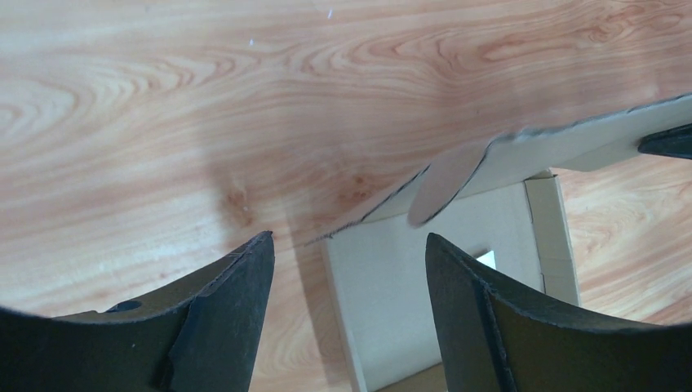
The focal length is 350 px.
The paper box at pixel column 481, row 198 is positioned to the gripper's right.
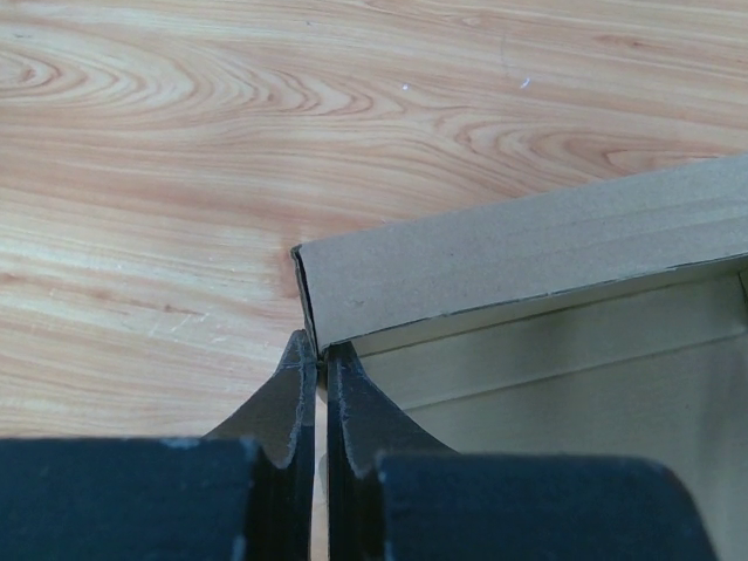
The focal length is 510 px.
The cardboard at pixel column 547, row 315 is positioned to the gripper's right.
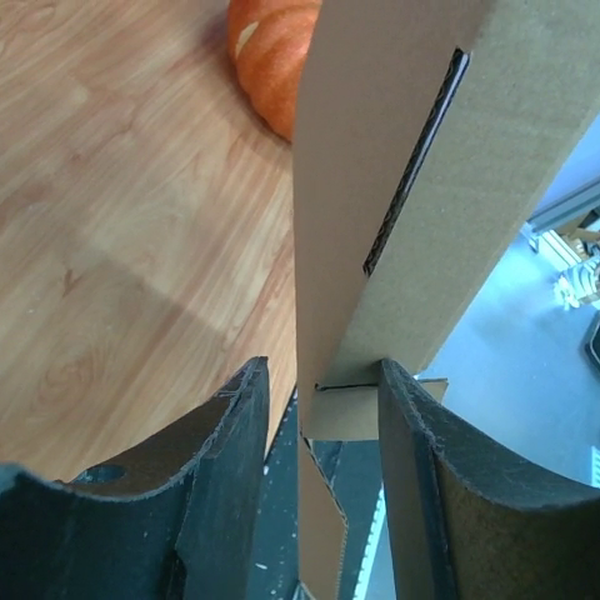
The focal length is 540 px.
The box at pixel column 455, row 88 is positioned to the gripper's right.
